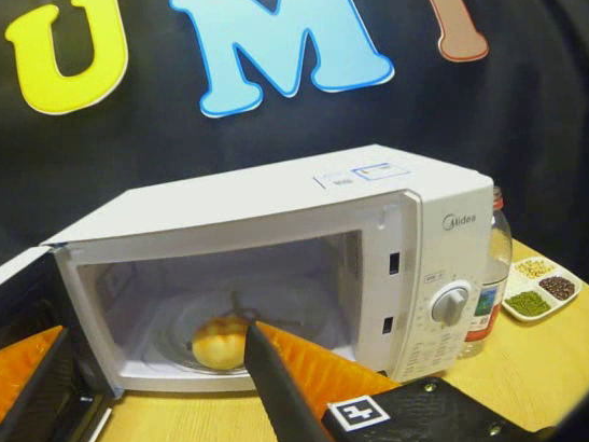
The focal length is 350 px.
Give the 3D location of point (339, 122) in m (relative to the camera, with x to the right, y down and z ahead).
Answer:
(0.085, -0.183, 0.575)

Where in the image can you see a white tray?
(541, 289)

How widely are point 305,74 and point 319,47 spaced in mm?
61

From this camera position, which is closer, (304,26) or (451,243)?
(451,243)

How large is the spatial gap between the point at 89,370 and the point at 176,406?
4.32 inches

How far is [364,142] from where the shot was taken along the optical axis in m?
0.587

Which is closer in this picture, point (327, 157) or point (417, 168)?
point (417, 168)

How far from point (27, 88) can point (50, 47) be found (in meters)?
0.116

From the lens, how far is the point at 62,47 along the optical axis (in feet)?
1.693

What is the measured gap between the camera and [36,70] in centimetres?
52.0

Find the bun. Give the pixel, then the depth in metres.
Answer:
(219,344), 0.322 metres

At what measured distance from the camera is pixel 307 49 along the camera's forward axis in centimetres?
53.3

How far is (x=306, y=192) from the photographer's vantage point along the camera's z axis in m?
0.293

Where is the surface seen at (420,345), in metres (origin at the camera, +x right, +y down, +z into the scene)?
(0.130, 0.130, 0.301)

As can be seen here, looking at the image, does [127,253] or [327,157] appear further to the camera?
[327,157]

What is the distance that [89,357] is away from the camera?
275 mm

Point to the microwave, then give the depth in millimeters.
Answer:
(279, 221), 247 millimeters

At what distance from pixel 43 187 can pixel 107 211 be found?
16.19 inches

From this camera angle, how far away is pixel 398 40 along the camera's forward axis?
1.733ft

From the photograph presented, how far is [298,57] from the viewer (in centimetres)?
53.7
